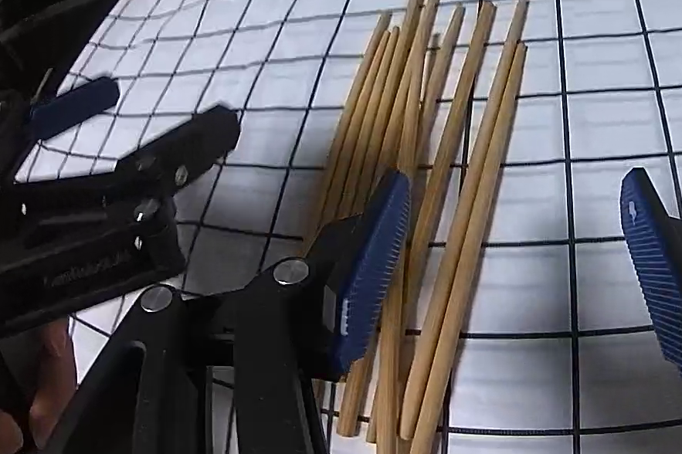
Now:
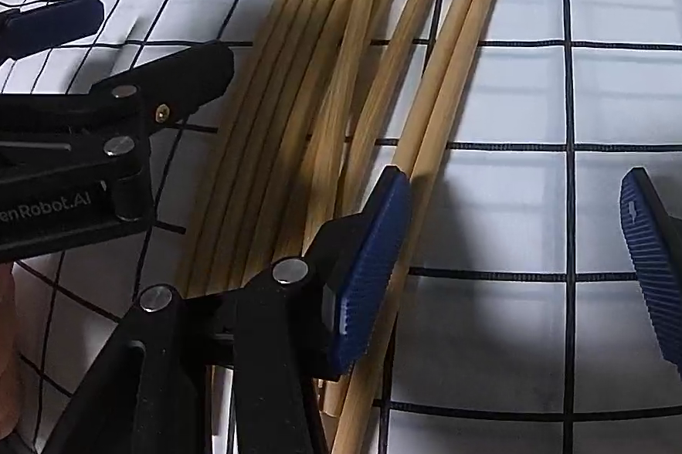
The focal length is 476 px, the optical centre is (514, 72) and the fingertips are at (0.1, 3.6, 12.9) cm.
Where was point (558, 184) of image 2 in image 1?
[564, 267]
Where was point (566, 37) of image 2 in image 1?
[566, 156]
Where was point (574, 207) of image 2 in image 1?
[575, 286]
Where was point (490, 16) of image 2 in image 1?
[508, 141]
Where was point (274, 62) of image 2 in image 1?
[343, 184]
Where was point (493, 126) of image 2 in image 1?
[514, 228]
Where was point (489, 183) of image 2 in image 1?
[512, 270]
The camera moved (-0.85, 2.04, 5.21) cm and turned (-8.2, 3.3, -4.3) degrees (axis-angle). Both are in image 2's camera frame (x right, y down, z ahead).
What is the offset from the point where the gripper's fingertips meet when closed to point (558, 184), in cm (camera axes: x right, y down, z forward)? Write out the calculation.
In image 1: (564, 267)
Lens distortion: small
With the camera's turn undone = (564, 267) rotated by (8.2, -3.3, 4.3) degrees = (523, 193)
Disparity in x = 523 - 558 = -35 px
Pixels from centre = 523 - 514 = 9 px
Depth = (focal length * move right - pixels from centre * move ahead) / disparity = (476 * (-0.85) - 9 * 5.21) / (-35) = (-404.6 - 46.89) / (-35) = -451.49 / (-35) = 12.9 cm
Right of the camera = (x - centre x) * depth / focal length = (558 - 514) * 12.9 / 476 = 1.2 cm
Down from the camera = (y - centre y) * depth / focal length = (184 - 72) * 12.9 / 476 = 3.0 cm
From the fingertips = (right, down, depth) - fingertips = (1.2, 3.0, 12.9) - (0.1, 3.6, 12.9) = (1.1, -0.6, 0.0) cm
Between the fingers? yes
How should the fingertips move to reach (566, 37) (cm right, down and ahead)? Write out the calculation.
In image 1: (566, 156)
Lens distortion: small
With the camera's turn undone = (566, 156) rotated by (8.2, -3.3, 4.3) degrees = (534, 89)
Disparity in y = 89 - 37 = 52 px
Pixels from centre = 89 - 72 = 17 px
Depth = (focal length * move down - pixels from centre * move ahead) / disparity = (476 * 2.04 - 17 * 5.21) / 52 = (971.04 - 88.57) / 52 = 882.47 / 52 = 17.0 cm
Right of the camera = (x - centre x) * depth / focal length = (566 - 514) * 17.0 / 476 = 1.9 cm
Down from the camera = (y - centre y) * depth / focal length = (37 - 72) * 17.0 / 476 = -1.2 cm
From the fingertips = (right, down, depth) - fingertips = (1.9, -1.2, 17.0) - (0.1, 3.6, 12.9) = (1.8, -4.8, 4.1) cm
Between the fingers? no
